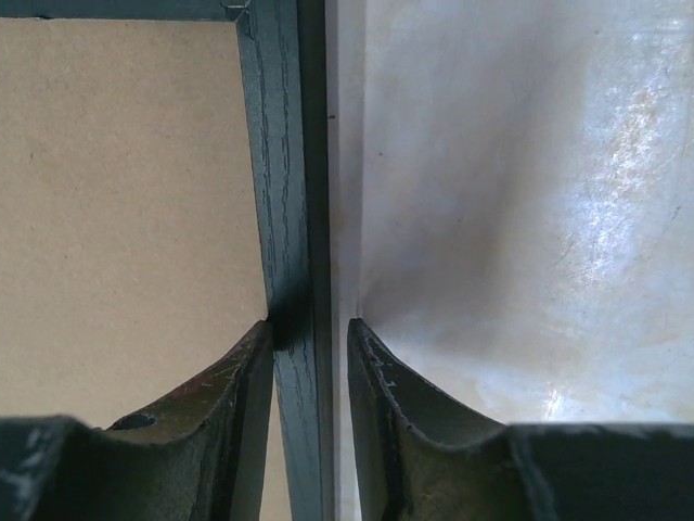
[INFO] farther from camera (point x=158, y=237 vs point x=668, y=440): point x=158, y=237
[INFO] farther item, point x=291, y=211 vs point x=225, y=335: point x=225, y=335
[INFO] estimated depth of point x=612, y=289 (millimeters): 119
[INFO] point x=158, y=237 → point x=17, y=343 length (millimeters): 125
[INFO] depth at point x=483, y=134 (millimeters): 110
[INFO] point x=17, y=343 distance from viewpoint (millimeters): 219
